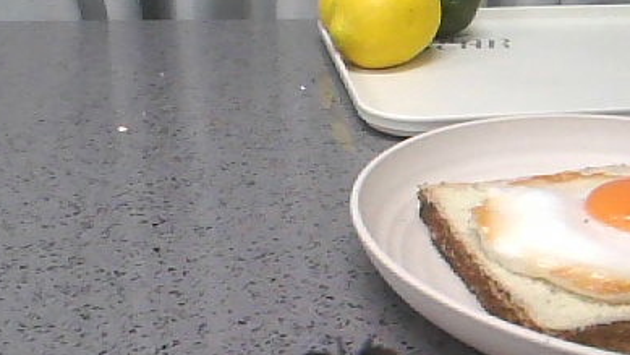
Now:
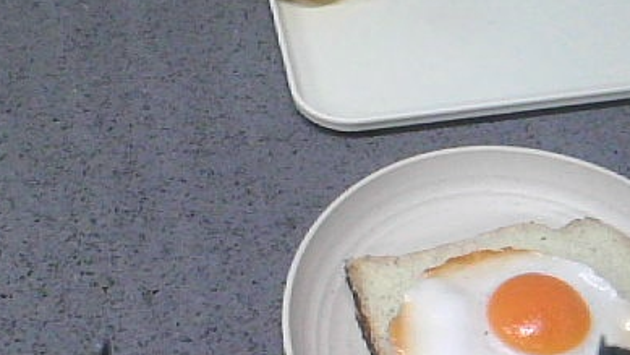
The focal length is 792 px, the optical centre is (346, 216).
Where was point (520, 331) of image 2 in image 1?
[628, 217]
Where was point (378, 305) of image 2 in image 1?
[456, 212]
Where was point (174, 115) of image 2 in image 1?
[238, 128]
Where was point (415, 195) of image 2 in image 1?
[490, 159]
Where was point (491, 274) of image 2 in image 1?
[584, 186]
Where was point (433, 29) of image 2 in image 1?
[496, 86]
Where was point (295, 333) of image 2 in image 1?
[365, 222]
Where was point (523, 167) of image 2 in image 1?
[606, 134]
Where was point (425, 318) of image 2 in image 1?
[513, 208]
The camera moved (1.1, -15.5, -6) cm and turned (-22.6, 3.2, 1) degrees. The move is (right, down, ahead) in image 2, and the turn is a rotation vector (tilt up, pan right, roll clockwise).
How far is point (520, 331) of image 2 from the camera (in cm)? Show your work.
Match in image 1: (628, 217)
Lens distortion: small
Corrected for the turn = (628, 217) rotated by (22.6, -3.2, -1) degrees = (597, -114)
Parallax in y = -114 − 331 = -445 px
Pixels from centre = -114 − 216 = -330 px
Depth = (focal length × move down − pixels from centre × move ahead) ÷ parallax = (792 × (-15.5) − (-330) × (-6)) ÷ (-445) = (-12276 − 1980) ÷ (-445) = -14256 ÷ (-445) = 32.0 cm
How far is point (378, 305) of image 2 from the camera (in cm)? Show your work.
Match in image 1: (456, 212)
Lens distortion: small
Corrected for the turn = (456, 212) rotated by (22.6, -3.2, -1) degrees = (415, -119)
Parallax in y = -119 − 305 = -424 px
Pixels from centre = -119 − 216 = -335 px
Depth = (focal length × move down − pixels from centre × move ahead) ÷ parallax = (792 × (-15.5) − (-335) × (-6)) ÷ (-424) = (-12276 − 2010) ÷ (-424) = -14286 ÷ (-424) = 33.7 cm
